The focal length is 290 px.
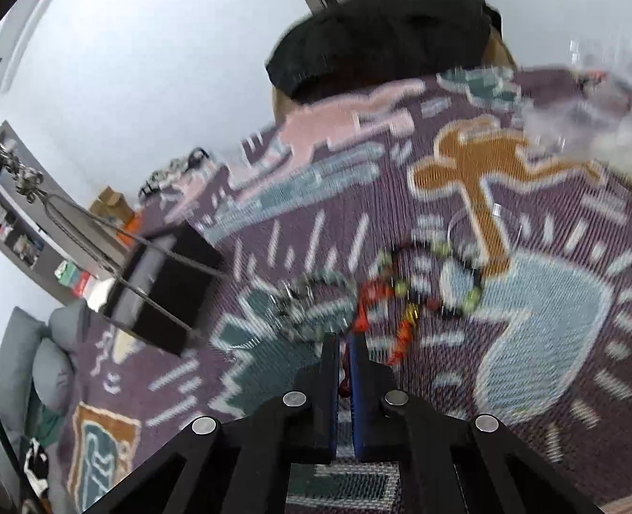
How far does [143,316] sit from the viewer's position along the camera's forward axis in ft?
0.705

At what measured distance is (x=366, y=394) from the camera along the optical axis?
80 millimetres

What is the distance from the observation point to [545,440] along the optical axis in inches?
3.37

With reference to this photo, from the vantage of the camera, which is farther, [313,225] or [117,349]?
[117,349]

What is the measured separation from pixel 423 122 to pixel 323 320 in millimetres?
244

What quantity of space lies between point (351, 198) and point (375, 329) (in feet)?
0.428

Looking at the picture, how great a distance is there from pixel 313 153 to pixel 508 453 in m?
0.355

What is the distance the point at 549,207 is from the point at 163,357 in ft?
1.184

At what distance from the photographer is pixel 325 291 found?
209mm

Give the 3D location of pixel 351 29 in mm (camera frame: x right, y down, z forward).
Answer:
(58, -450, 446)

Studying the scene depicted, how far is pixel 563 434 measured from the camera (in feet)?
0.266

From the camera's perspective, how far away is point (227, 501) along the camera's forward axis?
0.042 m

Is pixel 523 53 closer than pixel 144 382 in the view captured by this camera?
No

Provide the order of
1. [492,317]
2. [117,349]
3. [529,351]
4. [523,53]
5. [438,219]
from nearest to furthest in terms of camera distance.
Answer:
1. [529,351]
2. [492,317]
3. [438,219]
4. [117,349]
5. [523,53]

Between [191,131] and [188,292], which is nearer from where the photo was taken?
[188,292]

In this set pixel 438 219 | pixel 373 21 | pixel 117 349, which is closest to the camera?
pixel 438 219

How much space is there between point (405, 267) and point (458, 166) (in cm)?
11.1

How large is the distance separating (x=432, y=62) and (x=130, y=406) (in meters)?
0.661

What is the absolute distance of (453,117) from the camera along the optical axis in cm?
26.8

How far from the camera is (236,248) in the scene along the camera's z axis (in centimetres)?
29.9

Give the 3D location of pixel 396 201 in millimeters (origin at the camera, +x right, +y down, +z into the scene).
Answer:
(66, -46, 231)

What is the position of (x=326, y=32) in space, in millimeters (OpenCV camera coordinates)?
(10, -446, 455)

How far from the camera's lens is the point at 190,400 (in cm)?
20.4
